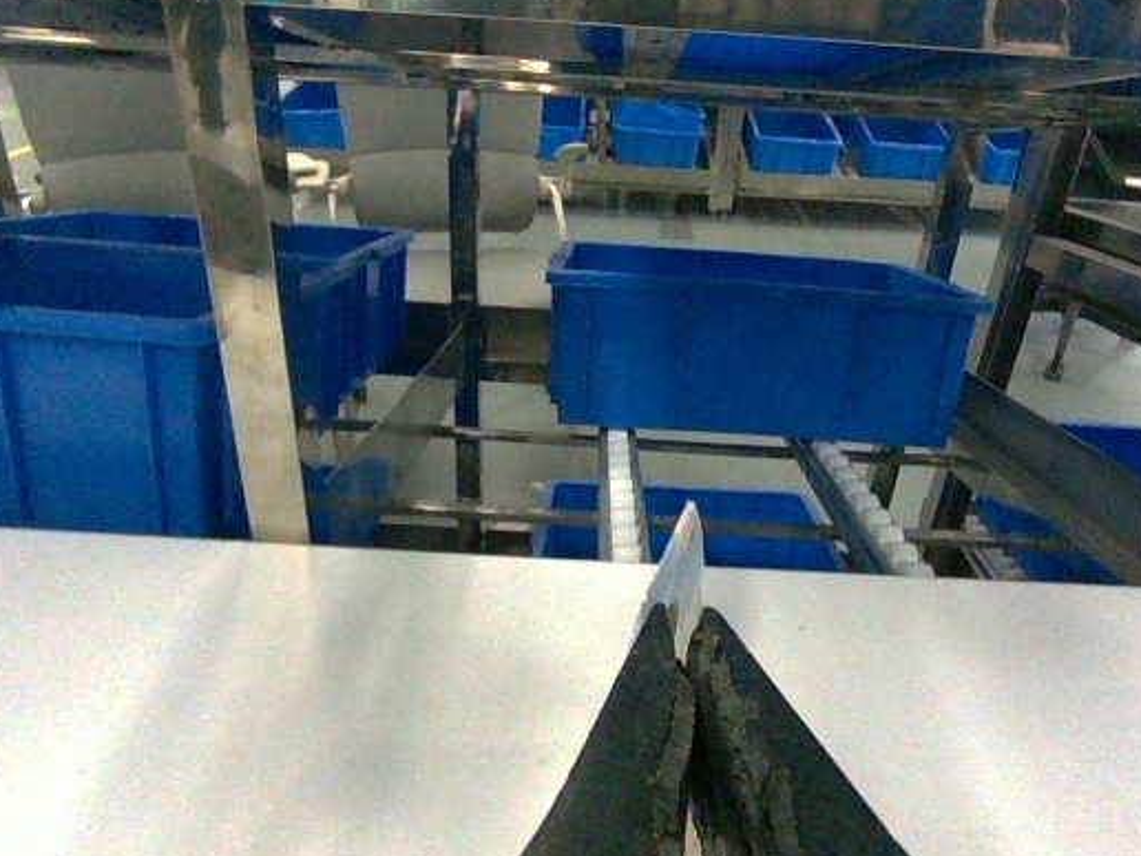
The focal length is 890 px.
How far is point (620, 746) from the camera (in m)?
0.075
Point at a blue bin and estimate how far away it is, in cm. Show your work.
Position in the image: (854, 332)
Opposite edges: (554, 332), (962, 357)
Span in the image = sqrt((962 - 554)^2 + (357 - 332)^2) = 409 px
Real span ≈ 44.9 cm
Depth = focal length * real span / span in the image = 890 * 44.9 / 409 = 97.7 cm
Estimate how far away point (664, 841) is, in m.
0.069
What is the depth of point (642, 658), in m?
0.089
